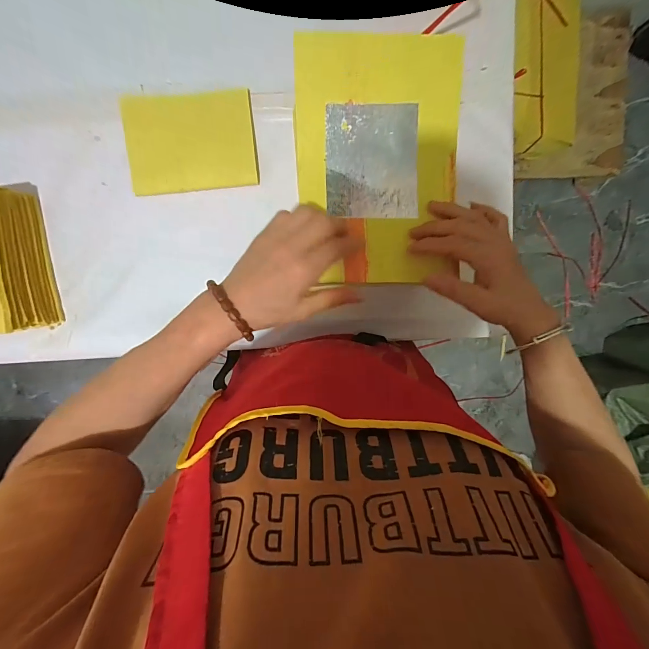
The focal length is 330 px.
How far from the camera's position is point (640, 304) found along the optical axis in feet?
4.493

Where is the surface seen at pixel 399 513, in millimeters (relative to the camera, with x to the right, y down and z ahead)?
(36, 90, 157)

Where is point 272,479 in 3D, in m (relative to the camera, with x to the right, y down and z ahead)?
(-0.027, 0.080, 0.172)

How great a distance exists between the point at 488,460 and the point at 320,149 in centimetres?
29.6

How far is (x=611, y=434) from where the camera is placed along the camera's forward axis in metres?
0.294

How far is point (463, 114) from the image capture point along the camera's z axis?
417mm

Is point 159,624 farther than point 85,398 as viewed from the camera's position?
No

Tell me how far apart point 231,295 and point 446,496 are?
201 millimetres

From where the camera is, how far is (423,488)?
16.9cm

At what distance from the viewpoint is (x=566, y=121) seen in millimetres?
1042

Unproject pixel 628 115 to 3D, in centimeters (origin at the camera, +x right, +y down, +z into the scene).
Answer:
(120.2, -82.5, 130.7)

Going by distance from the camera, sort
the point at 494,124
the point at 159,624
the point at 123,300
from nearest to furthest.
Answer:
1. the point at 159,624
2. the point at 494,124
3. the point at 123,300

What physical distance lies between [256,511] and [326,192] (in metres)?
0.275

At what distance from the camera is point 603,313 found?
1.397 metres

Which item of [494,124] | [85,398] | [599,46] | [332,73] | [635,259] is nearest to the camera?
[85,398]

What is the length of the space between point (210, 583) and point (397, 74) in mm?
393

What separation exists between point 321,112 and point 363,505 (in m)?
0.327

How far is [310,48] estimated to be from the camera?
29.4cm

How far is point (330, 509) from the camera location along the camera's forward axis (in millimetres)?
162

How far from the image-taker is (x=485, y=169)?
1.357 ft

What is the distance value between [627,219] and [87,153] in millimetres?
1813

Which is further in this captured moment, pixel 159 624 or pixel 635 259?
pixel 635 259
